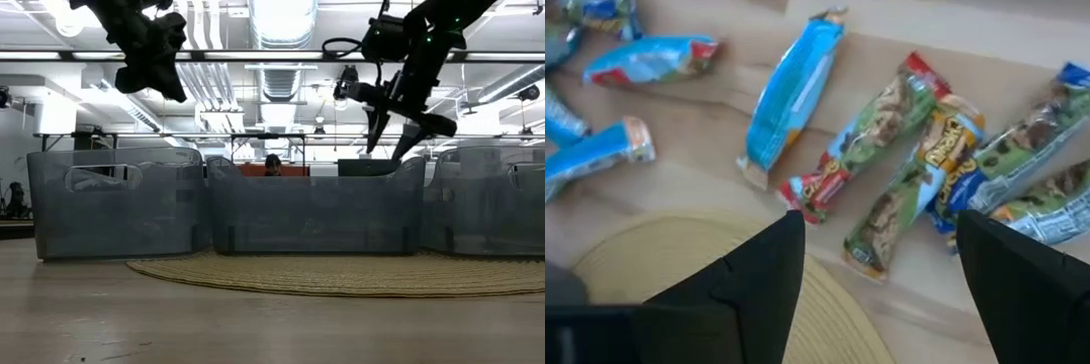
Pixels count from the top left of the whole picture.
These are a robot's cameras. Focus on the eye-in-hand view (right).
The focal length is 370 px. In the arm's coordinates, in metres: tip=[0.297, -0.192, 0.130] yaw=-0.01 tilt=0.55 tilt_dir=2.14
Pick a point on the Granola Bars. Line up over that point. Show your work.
Granola Bars: at (919, 175)
Spot straight below the gripper: (934, 215)
Gap right in the image ≈ -0.008 m
Gap up in the image ≈ 0.025 m
Image right, in the arm's axes = (cos(yaw), sin(yaw)) = (cos(-0.01), sin(-0.01)) = (1.000, -0.010)
Image up, in the arm's axes = (-sin(yaw), cos(yaw)) = (0.010, 1.000)
Move = gap right × image right + gap up × image up = -0.008 × (1.000, -0.010) + 0.025 × (0.010, 1.000) = (-0.008, 0.025) m
Goal = tip + move = (0.297, -0.192) + (-0.008, 0.025) = (0.289, -0.167) m
Length of the move = √((-0.008)² + 0.025²) = 0.026 m
Already lined up (within 0.02 m)? 0.026 ≥ 0.02, so no
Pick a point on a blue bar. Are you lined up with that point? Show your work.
Blue bar: at (789, 85)
Spot straight below the gripper: (934, 215)
Gap right in the image ≈ -0.094 m
Gap up in the image ≈ 0.086 m
Image right, in the arm's axes = (cos(yaw), sin(yaw)) = (cos(-0.01), sin(-0.01)) = (1.000, -0.010)
Image up, in the arm's axes = (-sin(yaw), cos(yaw)) = (0.010, 1.000)
Move = gap right × image right + gap up × image up = -0.094 × (1.000, -0.010) + 0.086 × (0.010, 1.000) = (-0.093, 0.087) m
Goal = tip + move = (0.297, -0.192) + (-0.093, 0.087) = (0.204, -0.105) m
Length of the move = √((-0.093)² + 0.087²) = 0.127 m
Lined up (within 0.02 m)? 0.127 ≥ 0.02, so no
